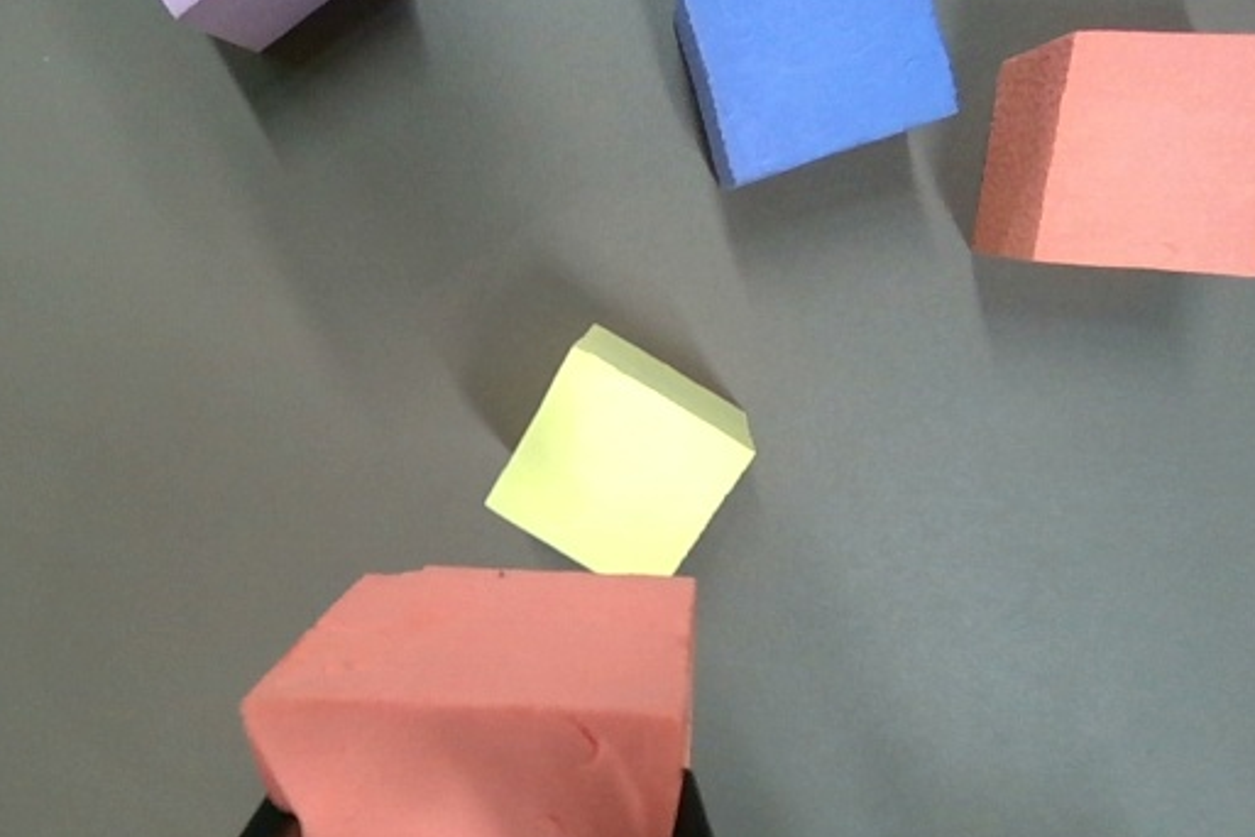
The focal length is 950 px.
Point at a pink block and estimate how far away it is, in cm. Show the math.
Position in the image: (473, 732)
Endpoints: (291, 811), (673, 821)
Span in the image = √((673 − 291)² + (821 − 811)²) = 382 px
Actual span ≈ 5.3 cm
Distance = focal length × actual span / span in the image = 950 × 5.3 / 382 = 13.2 cm
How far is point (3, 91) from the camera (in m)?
0.346
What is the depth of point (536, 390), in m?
0.350
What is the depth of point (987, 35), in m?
0.298
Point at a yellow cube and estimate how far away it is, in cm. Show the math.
Position in the image: (625, 463)
Endpoints: (536, 412), (711, 516)
Span in the image = √((711 − 536)² + (516 − 412)²) = 204 px
Actual span ≈ 6.2 cm
Distance = focal length × actual span / span in the image = 950 × 6.2 / 204 = 28.9 cm
